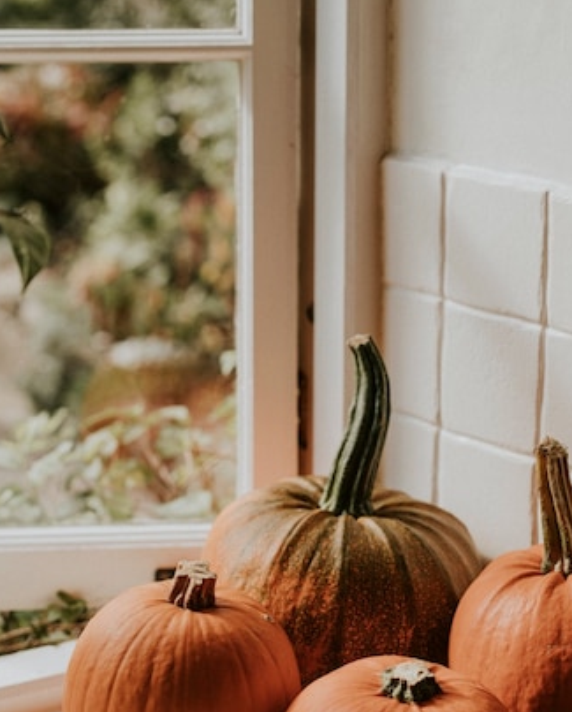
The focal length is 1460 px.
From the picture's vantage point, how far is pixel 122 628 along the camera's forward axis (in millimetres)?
1053

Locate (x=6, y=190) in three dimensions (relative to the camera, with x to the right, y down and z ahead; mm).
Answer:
(-306, -180, 1607)

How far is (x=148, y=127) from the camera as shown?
157 centimetres

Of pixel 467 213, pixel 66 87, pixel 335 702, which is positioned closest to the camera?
pixel 335 702

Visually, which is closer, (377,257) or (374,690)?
(374,690)

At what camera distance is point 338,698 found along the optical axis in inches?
39.0

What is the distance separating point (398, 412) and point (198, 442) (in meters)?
0.29

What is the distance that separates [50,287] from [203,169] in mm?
285

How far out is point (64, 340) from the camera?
1.78m

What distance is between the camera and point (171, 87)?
1478 millimetres

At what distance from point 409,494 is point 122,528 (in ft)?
1.00

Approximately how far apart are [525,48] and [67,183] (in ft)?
2.10

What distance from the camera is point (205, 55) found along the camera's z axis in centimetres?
140

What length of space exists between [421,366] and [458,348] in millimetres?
60

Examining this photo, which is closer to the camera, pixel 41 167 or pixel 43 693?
pixel 43 693

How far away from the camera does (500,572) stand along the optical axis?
1112mm

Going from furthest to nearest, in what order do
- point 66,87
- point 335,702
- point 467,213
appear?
1. point 66,87
2. point 467,213
3. point 335,702

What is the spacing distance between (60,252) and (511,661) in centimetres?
82

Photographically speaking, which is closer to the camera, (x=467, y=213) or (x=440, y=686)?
(x=440, y=686)

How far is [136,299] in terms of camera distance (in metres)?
1.75

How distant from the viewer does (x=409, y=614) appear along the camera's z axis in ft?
3.78

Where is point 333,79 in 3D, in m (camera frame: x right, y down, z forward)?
(0.04, -0.26, 1.38)

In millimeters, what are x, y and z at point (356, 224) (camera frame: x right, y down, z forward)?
(67, -125, 1389)
